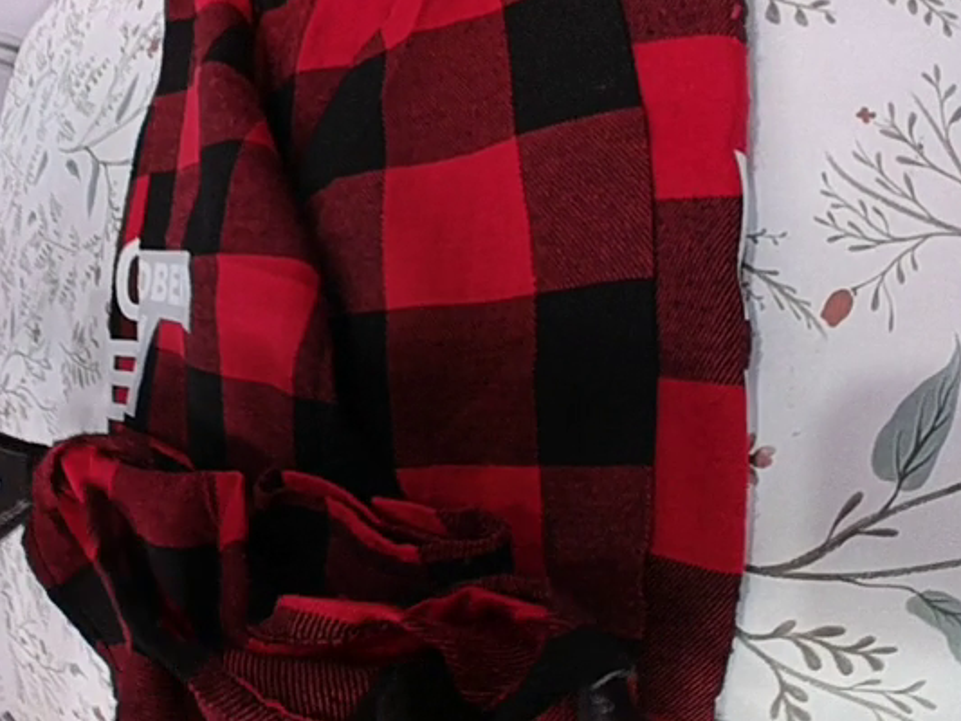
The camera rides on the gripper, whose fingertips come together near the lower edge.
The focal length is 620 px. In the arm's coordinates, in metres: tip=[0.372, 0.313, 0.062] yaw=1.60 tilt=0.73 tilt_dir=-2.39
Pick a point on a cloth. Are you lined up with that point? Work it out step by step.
Cloth: at (433, 319)
Going straight down, the gripper lands at: (562, 638)
Offset right in the image ≈ -0.036 m
Offset up in the image ≈ 0.070 m
Image right, in the arm's axes = (cos(yaw), sin(yaw)) = (cos(1.60), sin(1.60)) = (-0.029, 1.000)
Image up, in the arm's axes = (-sin(yaw), cos(yaw)) = (-1.000, -0.029)
Move = offset right · image right + offset up · image up = -0.036 · (-0.029, 1.000) + 0.070 · (-1.000, -0.029) = (-0.069, -0.038) m
New position = tip + move = (0.372, 0.313) + (-0.069, -0.038) = (0.303, 0.275) m
Length of the move = √((-0.069)² + (-0.038)²) = 0.079 m
Lined up (within 0.02 m)? 0.079 ≥ 0.02, so no
